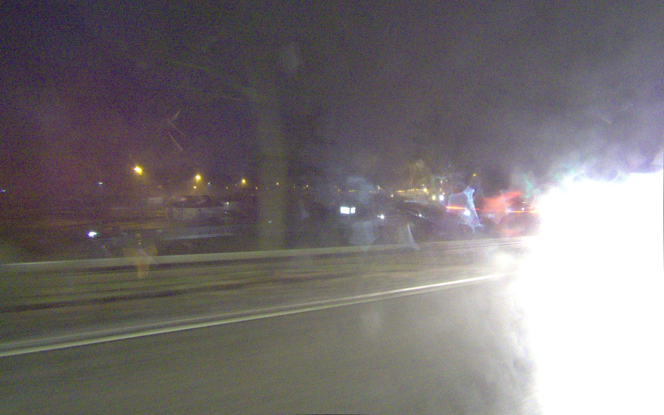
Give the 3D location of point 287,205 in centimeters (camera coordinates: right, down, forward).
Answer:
(-141, -13, 1026)

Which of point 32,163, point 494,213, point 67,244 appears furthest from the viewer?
point 494,213

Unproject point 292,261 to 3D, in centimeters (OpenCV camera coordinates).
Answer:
(-72, 83, 576)

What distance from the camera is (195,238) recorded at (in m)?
9.49

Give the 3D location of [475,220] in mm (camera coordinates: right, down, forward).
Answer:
(7027, 488, 16981)

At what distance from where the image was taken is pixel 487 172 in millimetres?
21761

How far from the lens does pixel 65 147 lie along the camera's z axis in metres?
10.7

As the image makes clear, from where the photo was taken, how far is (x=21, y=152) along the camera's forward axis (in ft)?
33.8

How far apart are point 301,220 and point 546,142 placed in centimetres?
934

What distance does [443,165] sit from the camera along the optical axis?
16137mm

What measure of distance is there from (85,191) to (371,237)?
8.85 meters

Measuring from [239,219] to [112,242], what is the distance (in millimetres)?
3336

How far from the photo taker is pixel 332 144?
1757 centimetres

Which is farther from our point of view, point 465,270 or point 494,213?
point 494,213

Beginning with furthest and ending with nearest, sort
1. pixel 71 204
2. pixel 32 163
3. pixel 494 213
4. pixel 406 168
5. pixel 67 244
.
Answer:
pixel 406 168 → pixel 494 213 → pixel 71 204 → pixel 32 163 → pixel 67 244

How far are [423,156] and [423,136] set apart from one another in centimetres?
114

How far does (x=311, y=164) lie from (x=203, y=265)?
503 inches

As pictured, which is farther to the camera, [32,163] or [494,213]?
[494,213]

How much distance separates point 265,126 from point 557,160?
11175 millimetres

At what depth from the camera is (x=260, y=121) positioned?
6190mm

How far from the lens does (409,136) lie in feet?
55.7

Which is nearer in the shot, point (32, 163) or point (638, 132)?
point (32, 163)

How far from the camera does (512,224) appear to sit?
17611 mm
